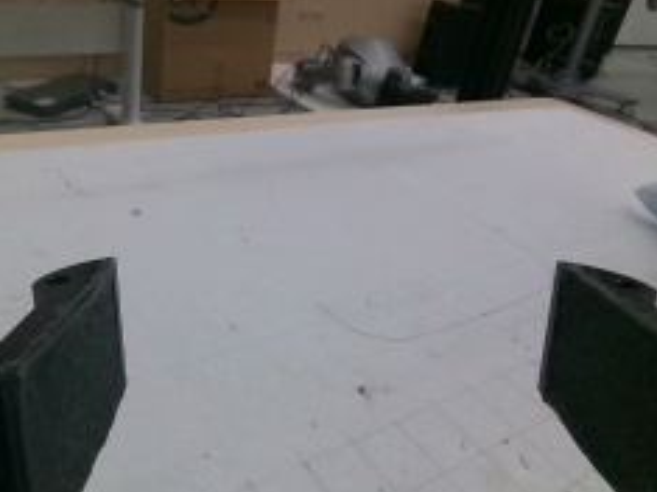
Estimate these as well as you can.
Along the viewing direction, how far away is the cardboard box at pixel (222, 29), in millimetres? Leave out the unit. 2303
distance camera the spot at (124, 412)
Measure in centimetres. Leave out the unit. 19
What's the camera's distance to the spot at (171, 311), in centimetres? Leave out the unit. 24
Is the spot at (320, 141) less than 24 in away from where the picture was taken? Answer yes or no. Yes.
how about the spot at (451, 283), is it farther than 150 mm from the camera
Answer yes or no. Yes.
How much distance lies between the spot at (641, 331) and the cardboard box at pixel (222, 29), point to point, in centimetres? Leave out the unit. 242
